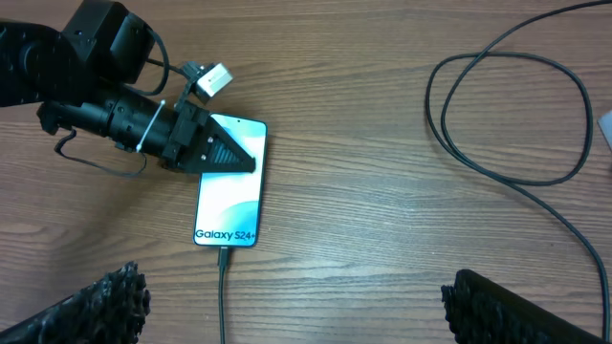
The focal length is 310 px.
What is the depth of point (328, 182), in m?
0.400
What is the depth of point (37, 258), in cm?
42.3
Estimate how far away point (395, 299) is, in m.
0.346
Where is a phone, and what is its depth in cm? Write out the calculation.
Position in the image: (228, 209)
Edge pixels: (201, 178), (262, 185)
Size in pixels = √((262 − 201)² + (185 − 178)²) = 61 px
Actual size ≈ 7.4 cm
Distance from the camera = focal length × actual size ÷ size in pixels = 310 × 7.4 ÷ 61 = 37.6 cm
